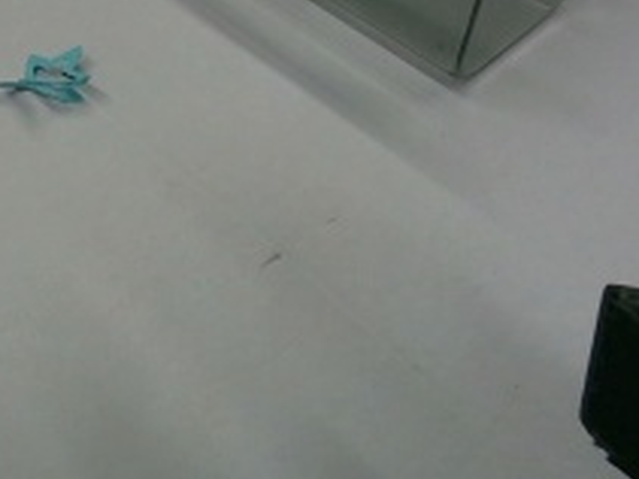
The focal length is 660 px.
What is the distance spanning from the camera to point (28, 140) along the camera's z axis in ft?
0.593

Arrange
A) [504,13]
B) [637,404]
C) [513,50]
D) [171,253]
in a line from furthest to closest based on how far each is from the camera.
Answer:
[513,50] > [504,13] > [171,253] > [637,404]

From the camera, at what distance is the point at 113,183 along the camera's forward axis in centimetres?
17.4

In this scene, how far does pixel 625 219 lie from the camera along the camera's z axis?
0.175 m

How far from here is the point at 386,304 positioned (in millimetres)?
158

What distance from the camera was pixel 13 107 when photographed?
0.616 feet

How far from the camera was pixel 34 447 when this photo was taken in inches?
5.27

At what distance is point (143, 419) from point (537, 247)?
102 mm

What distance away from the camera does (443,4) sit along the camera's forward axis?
0.175 metres

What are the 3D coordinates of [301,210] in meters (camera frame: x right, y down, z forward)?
(-0.005, -0.007, 0.172)

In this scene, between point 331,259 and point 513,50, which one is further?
point 513,50

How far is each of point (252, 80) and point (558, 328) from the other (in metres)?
0.107

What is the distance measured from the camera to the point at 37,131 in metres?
0.183

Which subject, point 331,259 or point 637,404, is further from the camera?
point 331,259

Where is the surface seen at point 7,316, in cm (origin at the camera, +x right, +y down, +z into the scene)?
(-7.6, 1.9, 15.0)

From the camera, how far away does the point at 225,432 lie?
0.139 meters

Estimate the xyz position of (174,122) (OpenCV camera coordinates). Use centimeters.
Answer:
(-4.2, -3.4, 18.7)

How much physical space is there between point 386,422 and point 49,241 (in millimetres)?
94

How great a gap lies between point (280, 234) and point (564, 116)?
87mm

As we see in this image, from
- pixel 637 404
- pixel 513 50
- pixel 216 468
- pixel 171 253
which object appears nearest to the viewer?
pixel 637 404

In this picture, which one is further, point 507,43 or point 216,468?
point 507,43

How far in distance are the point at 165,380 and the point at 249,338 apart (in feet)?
0.071

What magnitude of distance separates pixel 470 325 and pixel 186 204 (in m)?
0.076
